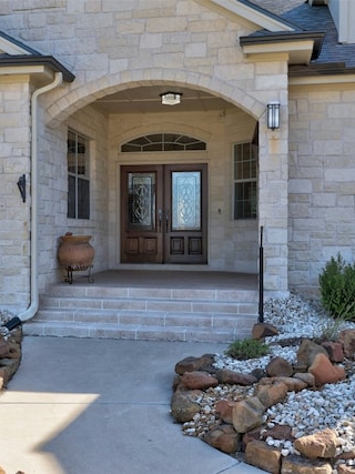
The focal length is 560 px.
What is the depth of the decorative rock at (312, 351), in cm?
532.0
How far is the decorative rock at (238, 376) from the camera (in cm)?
508.6
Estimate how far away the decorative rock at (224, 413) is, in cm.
438.3
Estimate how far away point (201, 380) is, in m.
5.072
